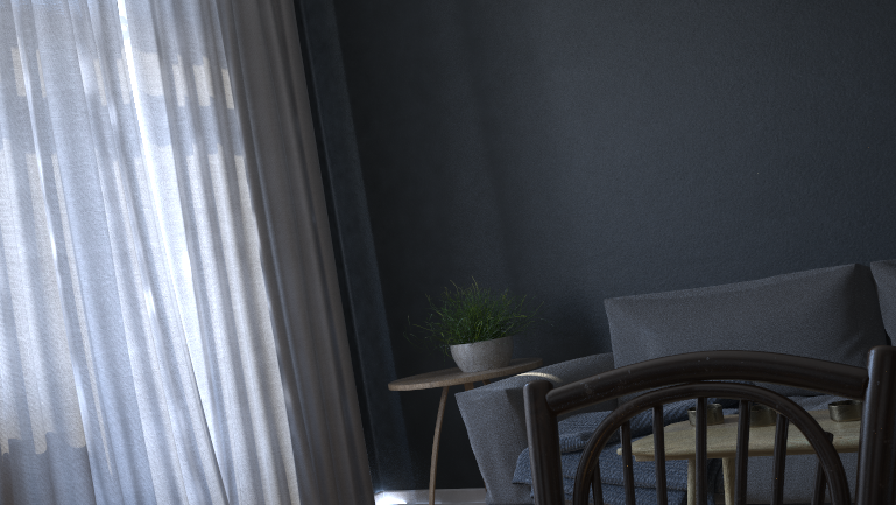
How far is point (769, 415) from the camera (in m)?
2.04
